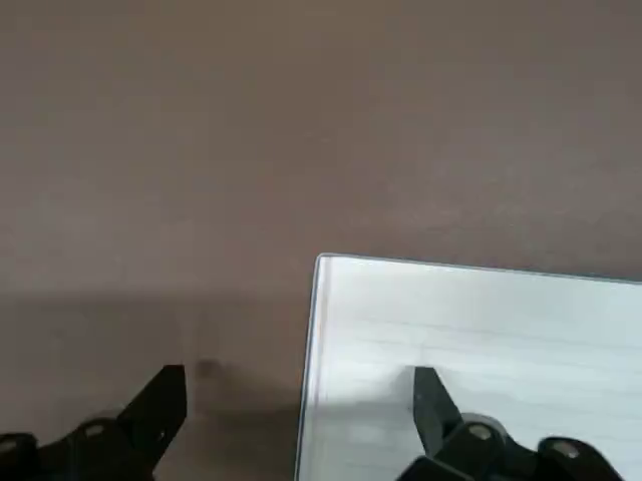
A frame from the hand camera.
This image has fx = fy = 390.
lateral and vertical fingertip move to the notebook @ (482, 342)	3 in right and 1 in up
